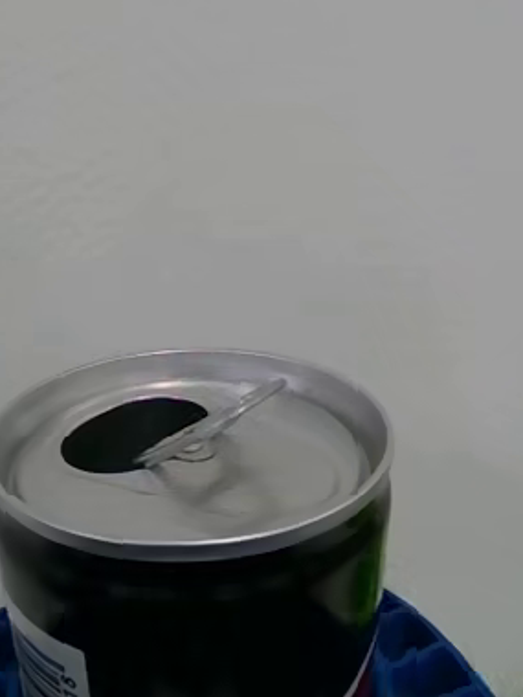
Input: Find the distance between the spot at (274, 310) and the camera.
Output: 7.7 inches
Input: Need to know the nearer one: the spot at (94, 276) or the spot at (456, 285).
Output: the spot at (94, 276)
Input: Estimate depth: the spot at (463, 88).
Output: 7.5 inches
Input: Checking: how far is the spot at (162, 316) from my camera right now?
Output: 7.4 inches
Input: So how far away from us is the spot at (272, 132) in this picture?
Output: 7.1 inches
